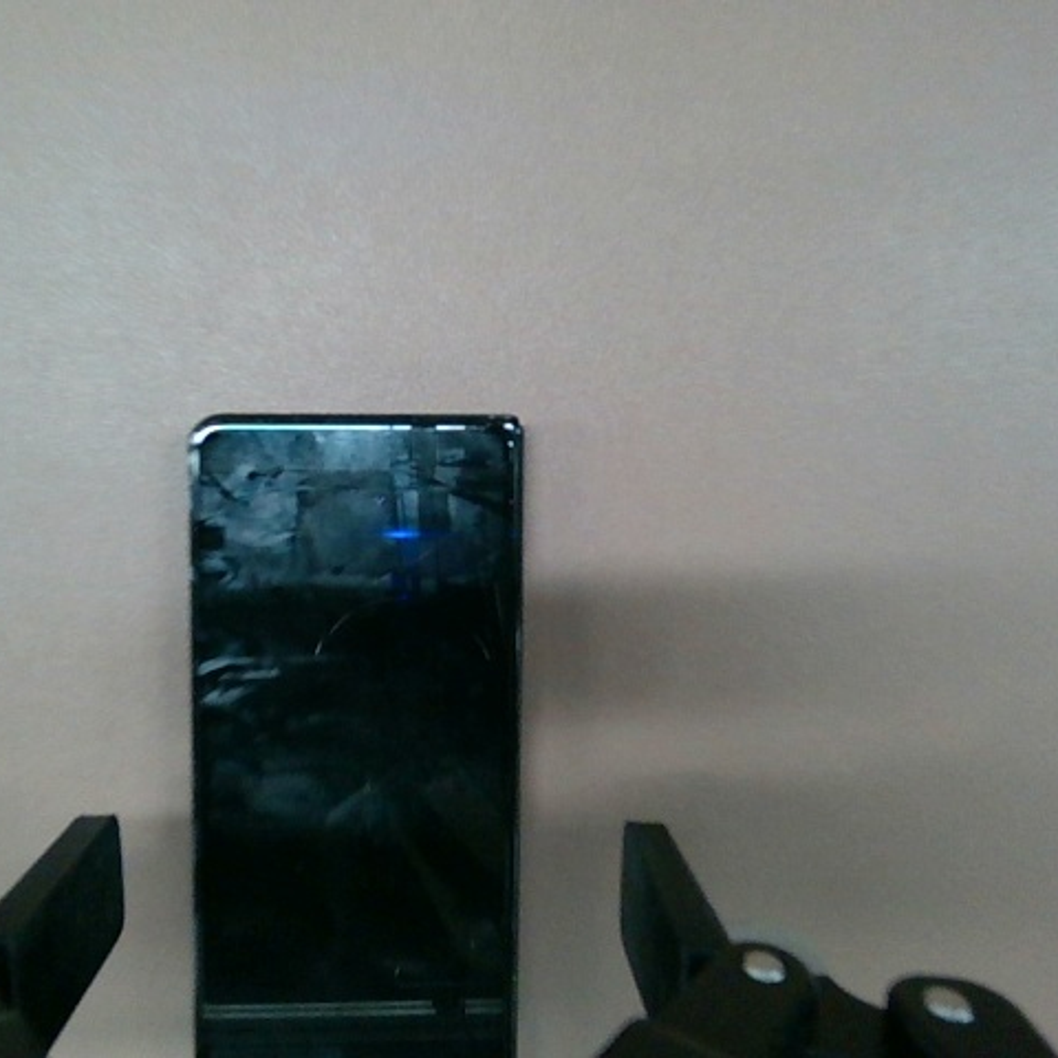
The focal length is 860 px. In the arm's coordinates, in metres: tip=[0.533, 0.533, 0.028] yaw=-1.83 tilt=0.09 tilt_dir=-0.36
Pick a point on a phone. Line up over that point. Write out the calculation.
Phone: pixel (355, 728)
Spot straight below the gripper: (383, 807)
Offset right in the picture ≈ -0.006 m
Offset up in the picture ≈ 0.017 m
Picture right, in the arm's axes = (cos(yaw), sin(yaw)) = (cos(-1.83), sin(-1.83)) = (-0.256, -0.967)
Picture up, in the arm's axes = (-sin(yaw), cos(yaw)) = (0.967, -0.256)
Move = offset right × picture right + offset up × picture up = -0.006 × (-0.256, -0.967) + 0.017 × (0.967, -0.256) = (0.018, 0.001) m
Target = tip + move = (0.533, 0.533) + (0.018, 0.001) = (0.551, 0.534) m
Distance to move = √(0.018² + 0.001²) = 0.018 m
Lined up already (within 0.02 m)? 0.018 < 0.02, so yes
